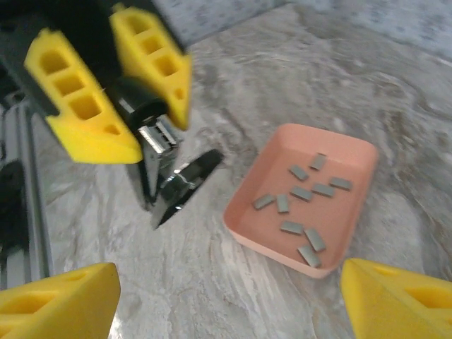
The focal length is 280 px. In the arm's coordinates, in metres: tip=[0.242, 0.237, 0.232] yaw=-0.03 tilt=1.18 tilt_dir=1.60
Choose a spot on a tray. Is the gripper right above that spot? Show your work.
Tray: at (295, 144)
Going straight down, the gripper lands: below the picture
Error right in the picture ≈ 0.072 m
Error up in the picture ≈ 0.260 m
Picture right, in the arm's axes = (cos(yaw), sin(yaw)) = (cos(-0.03), sin(-0.03)) = (1.000, -0.030)
Picture up, in the arm's axes = (-sin(yaw), cos(yaw)) = (0.030, 1.000)
Move = error right * picture right + error up * picture up = 0.072 * (1.000, -0.030) + 0.260 * (0.030, 1.000) = (0.080, 0.258) m
New position = tip + move = (0.242, 0.237) + (0.080, 0.258) = (0.322, 0.495) m
Length of the move = sqrt(0.080^2 + 0.258^2) = 0.270 m
Lined up (within 0.02 m)? 0.270 >= 0.02, so no
